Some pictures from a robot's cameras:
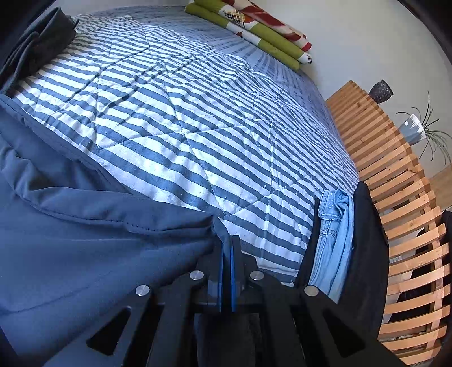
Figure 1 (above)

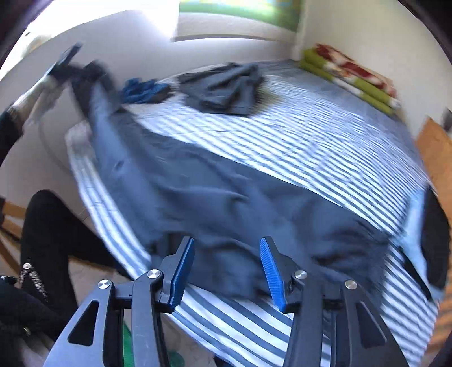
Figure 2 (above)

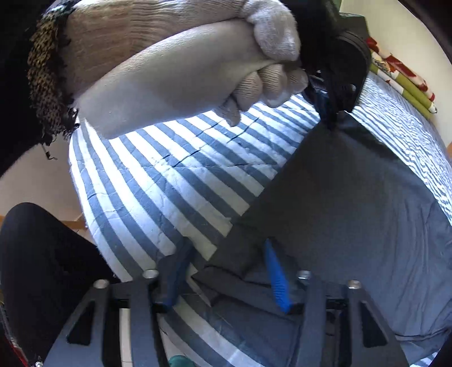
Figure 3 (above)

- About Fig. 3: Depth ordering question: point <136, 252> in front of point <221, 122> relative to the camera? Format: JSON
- {"result": true}
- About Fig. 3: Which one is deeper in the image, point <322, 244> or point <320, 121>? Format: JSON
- {"result": "point <320, 121>"}
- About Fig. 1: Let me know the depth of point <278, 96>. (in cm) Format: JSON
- {"result_cm": 39.2}
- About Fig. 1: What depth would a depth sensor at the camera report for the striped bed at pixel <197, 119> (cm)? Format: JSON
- {"result_cm": 20.6}
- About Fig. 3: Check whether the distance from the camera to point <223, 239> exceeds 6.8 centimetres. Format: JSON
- {"result": true}
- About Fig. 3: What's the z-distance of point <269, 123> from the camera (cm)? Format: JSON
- {"result_cm": 18.5}
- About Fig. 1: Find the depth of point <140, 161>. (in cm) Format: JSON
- {"result_cm": 14.9}
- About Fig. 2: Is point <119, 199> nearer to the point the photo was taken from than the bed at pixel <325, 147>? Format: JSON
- {"result": true}
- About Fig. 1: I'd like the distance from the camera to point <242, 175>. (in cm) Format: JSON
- {"result_cm": 20.3}
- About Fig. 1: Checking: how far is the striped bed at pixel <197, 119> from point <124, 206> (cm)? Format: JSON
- {"result_cm": 14.7}
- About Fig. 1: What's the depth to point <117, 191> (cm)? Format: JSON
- {"result_cm": 12.1}
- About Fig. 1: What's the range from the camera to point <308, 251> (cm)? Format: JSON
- {"result_cm": 20.8}
